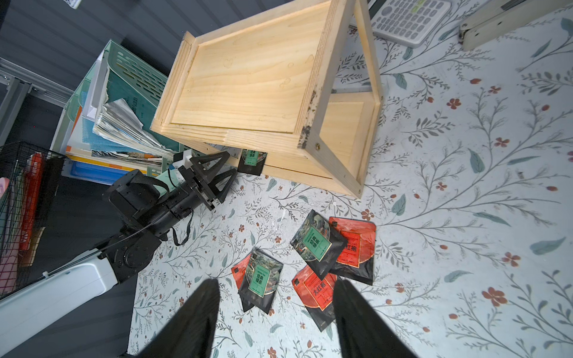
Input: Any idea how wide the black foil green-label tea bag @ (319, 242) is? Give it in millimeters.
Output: 87 mm
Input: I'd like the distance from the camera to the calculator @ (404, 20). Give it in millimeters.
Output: 378 mm
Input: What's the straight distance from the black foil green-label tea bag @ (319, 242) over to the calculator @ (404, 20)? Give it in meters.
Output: 0.421 m
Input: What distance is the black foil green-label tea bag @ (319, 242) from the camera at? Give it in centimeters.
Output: 36.5 cm
